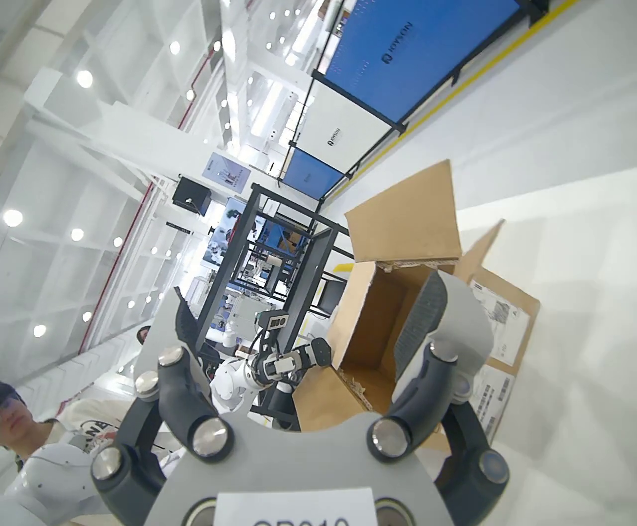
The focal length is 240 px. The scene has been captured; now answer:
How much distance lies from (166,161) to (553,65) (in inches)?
152.19

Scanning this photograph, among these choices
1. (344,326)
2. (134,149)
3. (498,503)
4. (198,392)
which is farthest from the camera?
(134,149)

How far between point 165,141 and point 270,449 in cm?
404.9

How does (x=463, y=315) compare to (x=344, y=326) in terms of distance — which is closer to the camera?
(x=463, y=315)

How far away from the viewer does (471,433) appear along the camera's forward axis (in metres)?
0.069

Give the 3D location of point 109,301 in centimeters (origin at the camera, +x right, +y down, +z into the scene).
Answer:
(-368.2, 74.9, 421.5)

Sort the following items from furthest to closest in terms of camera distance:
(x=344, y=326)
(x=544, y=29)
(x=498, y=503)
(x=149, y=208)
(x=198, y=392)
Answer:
(x=149, y=208) → (x=544, y=29) → (x=344, y=326) → (x=498, y=503) → (x=198, y=392)

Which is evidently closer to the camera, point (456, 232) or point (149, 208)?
point (456, 232)

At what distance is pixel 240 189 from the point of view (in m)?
3.284

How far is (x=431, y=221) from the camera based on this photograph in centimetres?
32.0

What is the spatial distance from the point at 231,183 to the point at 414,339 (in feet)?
11.666

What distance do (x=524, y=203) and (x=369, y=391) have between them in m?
0.424

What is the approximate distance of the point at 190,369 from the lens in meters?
0.075

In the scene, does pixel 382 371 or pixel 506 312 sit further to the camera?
pixel 382 371

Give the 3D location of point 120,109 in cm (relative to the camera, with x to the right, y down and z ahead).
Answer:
(-261.2, -203.6, 305.5)

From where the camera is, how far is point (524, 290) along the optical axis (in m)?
0.350

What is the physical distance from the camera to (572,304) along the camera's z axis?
0.287 meters

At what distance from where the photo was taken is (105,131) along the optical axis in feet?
9.903

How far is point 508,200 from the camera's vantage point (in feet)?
1.413

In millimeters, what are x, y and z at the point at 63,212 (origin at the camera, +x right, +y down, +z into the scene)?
(-3628, -689, 3270)

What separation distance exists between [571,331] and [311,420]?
0.400 meters

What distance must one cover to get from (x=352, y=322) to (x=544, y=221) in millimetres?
363

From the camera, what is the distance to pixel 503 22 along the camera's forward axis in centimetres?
142.8
